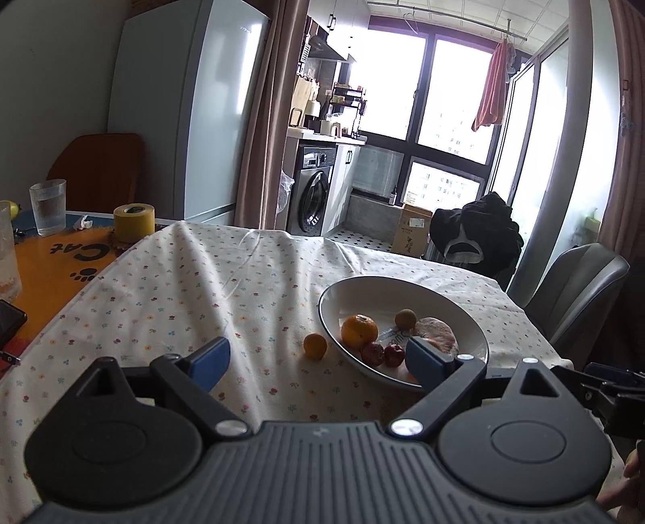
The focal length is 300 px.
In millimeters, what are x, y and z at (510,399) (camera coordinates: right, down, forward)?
(51, 35, 62)

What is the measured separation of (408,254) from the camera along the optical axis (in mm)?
2577

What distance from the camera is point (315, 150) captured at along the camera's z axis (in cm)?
181.1

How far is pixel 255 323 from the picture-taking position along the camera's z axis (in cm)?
33.9

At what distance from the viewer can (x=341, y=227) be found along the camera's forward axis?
3047 millimetres

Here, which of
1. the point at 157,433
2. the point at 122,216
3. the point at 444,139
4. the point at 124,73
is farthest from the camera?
the point at 444,139

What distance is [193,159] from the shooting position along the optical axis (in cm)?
92.6

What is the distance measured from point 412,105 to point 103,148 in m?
2.648

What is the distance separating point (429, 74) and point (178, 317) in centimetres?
300.2

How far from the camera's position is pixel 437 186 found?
273.1 cm

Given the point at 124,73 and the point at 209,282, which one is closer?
the point at 209,282

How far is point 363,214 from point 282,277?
263.6 centimetres

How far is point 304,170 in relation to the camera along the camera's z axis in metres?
1.757

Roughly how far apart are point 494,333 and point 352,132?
260.9cm

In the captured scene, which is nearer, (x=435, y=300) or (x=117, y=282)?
(x=117, y=282)

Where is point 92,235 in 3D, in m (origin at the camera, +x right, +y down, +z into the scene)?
(-0.433, -0.065, 0.453)

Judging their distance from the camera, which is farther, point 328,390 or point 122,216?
point 122,216

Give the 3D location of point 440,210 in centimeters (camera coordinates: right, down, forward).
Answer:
(56.1, -26.8, 128.2)

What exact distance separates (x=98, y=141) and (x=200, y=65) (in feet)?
1.675

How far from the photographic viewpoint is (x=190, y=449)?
49 millimetres

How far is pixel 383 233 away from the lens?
9.545 ft

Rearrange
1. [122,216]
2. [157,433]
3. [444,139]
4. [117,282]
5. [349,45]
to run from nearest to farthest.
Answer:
[157,433]
[117,282]
[122,216]
[349,45]
[444,139]

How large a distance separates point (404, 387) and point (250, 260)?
1.064 ft
